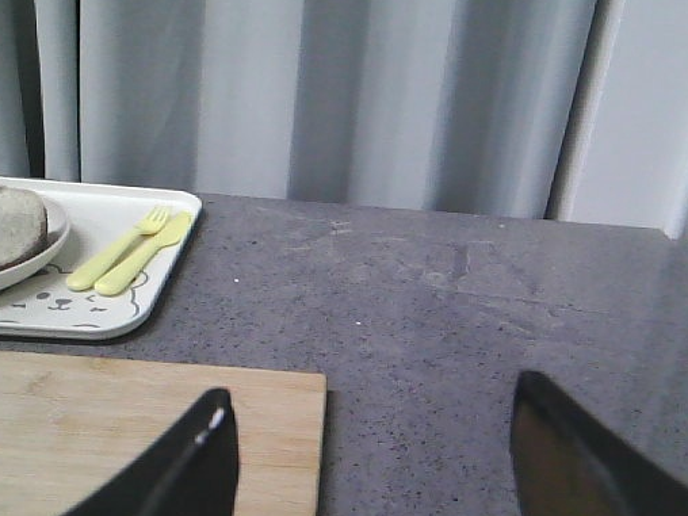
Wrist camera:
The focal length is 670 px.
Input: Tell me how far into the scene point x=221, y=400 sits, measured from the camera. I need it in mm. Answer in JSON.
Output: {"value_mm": 108}
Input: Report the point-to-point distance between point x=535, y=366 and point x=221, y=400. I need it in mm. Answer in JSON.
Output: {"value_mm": 428}
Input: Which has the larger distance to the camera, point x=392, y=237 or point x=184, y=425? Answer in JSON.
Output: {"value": "point x=392, y=237"}
